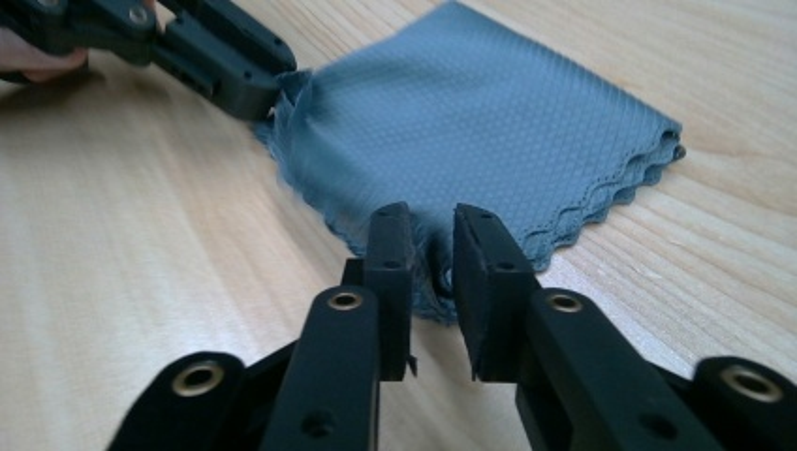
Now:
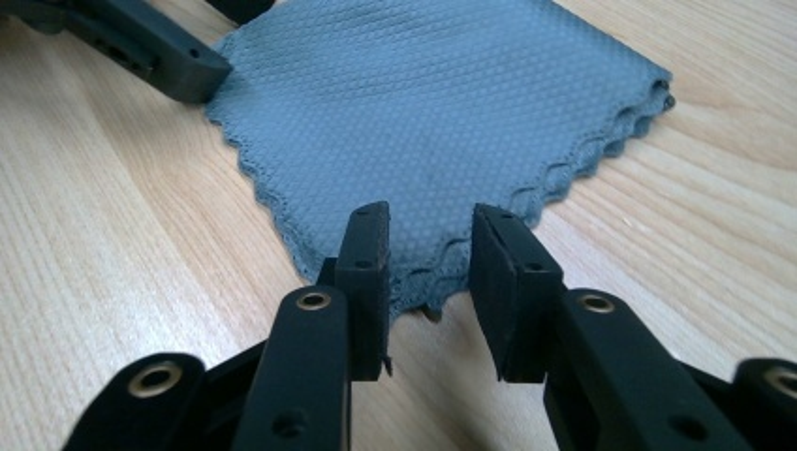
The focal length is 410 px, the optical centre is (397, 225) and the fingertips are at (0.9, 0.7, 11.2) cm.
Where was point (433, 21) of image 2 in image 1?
[457, 75]
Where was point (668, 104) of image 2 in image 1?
[678, 153]
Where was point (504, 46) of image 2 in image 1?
[522, 97]
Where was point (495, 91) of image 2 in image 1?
[513, 138]
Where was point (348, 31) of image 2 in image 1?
[382, 85]
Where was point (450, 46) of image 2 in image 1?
[472, 97]
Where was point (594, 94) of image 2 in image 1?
[607, 142]
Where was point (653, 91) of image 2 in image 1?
[662, 140]
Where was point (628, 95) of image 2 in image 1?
[640, 144]
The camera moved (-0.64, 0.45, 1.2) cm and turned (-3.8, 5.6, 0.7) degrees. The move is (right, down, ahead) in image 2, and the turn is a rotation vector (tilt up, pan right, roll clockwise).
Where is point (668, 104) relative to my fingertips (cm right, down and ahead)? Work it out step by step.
In image 1: (678, 153)
Lens distortion: small
Without the rotation = (678, 153) rotated by (3.8, -5.6, -0.7) degrees = (625, 127)
Disparity in x = 625 - 668 = -43 px
Pixels from centre = 625 - 397 = 228 px
Depth = (focal length × move right - pixels from centre × move ahead) / disparity = (410 × (-0.64) - 228 × 1.2) / (-43) = (-262.4 - 273.6) / (-43) = -536 / (-43) = 12.5 cm
Right of the camera = (x - centre x) × depth / focal length = (668 - 397) × 12.5 / 410 = 8.3 cm
Down from the camera = (y - centre y) × depth / focal length = (104 - 225) × 12.5 / 410 = -3.7 cm
From the fingertips = (right, down, depth) - fingertips = (8.3, -3.7, 12.5) - (0.9, 0.7, 11.2) = (7.4, -4.4, 1.3) cm
If I closed now, would that point be between the fingertips? no
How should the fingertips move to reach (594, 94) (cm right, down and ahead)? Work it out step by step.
In image 1: (607, 142)
Lens distortion: small
Without the rotation = (607, 142) rotated by (3.8, -5.6, -0.7) degrees = (560, 115)
Disparity in x = 560 - 594 = -34 px
Pixels from centre = 560 - 397 = 163 px
Depth = (focal length × move right - pixels from centre × move ahead) / disparity = (410 × (-0.64) - 163 × 1.2) / (-34) = (-262.4 - 195.6) / (-34) = -458 / (-34) = 13.5 cm
Right of the camera = (x - centre x) × depth / focal length = (594 - 397) × 13.5 / 410 = 6.5 cm
Down from the camera = (y - centre y) × depth / focal length = (94 - 225) × 13.5 / 410 = -4.3 cm
From the fingertips = (right, down, depth) - fingertips = (6.5, -4.3, 13.5) - (0.9, 0.7, 11.2) = (5.6, -5.0, 2.3) cm
If I closed now, would that point be between the fingertips? no
